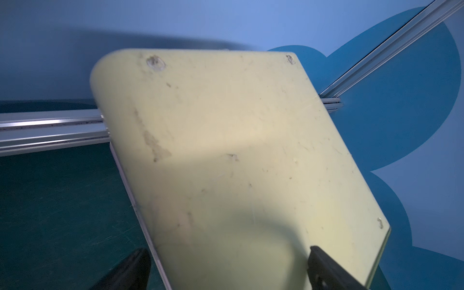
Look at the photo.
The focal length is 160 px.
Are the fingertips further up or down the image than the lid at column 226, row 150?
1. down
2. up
1.
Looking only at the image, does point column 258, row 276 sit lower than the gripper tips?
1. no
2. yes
2.
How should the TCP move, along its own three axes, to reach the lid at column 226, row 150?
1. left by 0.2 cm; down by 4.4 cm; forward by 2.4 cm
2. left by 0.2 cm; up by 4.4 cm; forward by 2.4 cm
2.
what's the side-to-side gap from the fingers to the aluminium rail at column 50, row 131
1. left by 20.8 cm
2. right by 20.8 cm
1.
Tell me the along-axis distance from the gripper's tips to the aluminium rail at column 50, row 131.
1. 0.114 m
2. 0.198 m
1.
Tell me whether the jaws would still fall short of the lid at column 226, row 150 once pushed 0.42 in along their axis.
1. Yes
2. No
1.
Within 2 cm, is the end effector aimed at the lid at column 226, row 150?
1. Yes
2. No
2.
